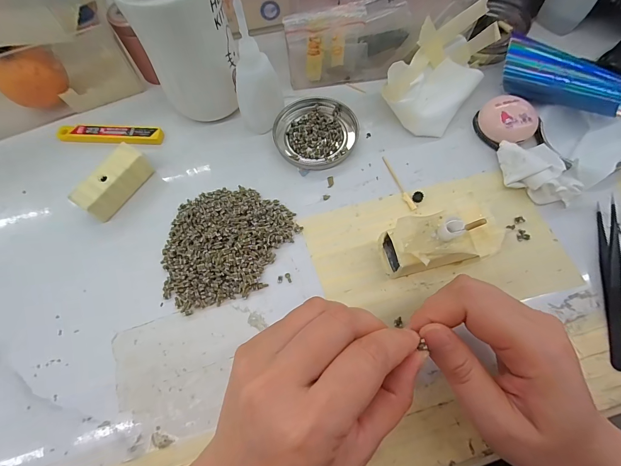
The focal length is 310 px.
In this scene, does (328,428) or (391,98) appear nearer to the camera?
(328,428)

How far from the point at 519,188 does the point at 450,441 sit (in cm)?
20.7

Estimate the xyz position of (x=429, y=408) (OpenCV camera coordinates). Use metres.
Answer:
(0.081, 0.119, 0.211)

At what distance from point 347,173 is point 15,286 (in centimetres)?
29.2

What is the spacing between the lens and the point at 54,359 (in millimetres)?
233

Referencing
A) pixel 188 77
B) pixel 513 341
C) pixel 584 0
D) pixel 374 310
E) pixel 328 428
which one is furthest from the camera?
pixel 584 0

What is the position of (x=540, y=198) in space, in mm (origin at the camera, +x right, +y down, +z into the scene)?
(194, -29, 262)

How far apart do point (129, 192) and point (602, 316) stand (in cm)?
39.0

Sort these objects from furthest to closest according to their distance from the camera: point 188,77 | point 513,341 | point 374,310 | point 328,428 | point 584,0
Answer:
point 584,0
point 188,77
point 374,310
point 513,341
point 328,428

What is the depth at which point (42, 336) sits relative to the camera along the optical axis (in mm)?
239

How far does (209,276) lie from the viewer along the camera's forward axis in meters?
0.244

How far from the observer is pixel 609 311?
0.229 metres

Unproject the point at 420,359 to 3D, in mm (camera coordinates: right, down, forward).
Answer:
(55, 64, 157)

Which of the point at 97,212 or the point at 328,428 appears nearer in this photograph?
the point at 328,428

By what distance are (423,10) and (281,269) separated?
265 millimetres

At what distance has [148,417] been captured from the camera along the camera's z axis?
0.216m

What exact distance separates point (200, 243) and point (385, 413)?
18.3cm

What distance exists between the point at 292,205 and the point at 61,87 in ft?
0.831

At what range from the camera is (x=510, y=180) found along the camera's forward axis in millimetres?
267

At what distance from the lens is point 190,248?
0.254 metres

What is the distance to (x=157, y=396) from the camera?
0.220 meters

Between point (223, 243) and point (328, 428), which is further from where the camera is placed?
point (223, 243)

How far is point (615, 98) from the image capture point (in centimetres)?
25.0
